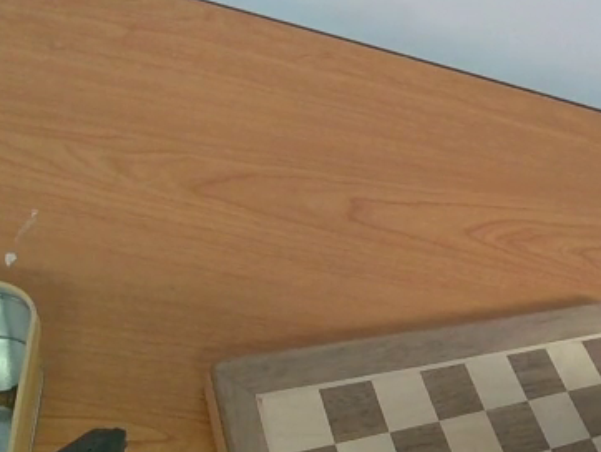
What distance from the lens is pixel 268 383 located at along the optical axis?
334 millimetres

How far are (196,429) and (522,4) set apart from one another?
0.46 meters

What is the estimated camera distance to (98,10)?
51.9 cm

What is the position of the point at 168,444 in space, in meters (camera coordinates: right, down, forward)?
(-0.065, 0.108, 0.327)

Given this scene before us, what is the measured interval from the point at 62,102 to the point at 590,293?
396 millimetres

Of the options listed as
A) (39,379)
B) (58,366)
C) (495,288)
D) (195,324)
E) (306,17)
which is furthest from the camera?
(306,17)

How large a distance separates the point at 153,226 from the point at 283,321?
9.8 cm

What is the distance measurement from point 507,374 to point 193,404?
180mm

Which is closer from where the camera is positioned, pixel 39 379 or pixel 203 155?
pixel 39 379

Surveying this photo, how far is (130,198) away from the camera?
0.41 m

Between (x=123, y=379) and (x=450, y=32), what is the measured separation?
1.407ft

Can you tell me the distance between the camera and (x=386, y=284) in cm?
42.1

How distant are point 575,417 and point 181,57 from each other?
1.235 ft

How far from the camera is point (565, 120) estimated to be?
59.6 cm

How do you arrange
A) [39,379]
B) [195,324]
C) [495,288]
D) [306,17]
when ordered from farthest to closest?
[306,17] → [495,288] → [195,324] → [39,379]

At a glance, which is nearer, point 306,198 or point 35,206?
point 35,206

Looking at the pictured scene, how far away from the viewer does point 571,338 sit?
402mm

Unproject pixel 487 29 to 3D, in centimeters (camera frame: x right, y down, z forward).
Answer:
(17.4, -18.3, 59.0)

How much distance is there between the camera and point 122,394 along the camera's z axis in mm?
337

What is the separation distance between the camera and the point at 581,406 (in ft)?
1.21

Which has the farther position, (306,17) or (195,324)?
(306,17)

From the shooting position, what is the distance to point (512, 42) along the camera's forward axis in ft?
1.97

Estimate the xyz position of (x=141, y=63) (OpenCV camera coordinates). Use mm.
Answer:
(-115, -119, 493)
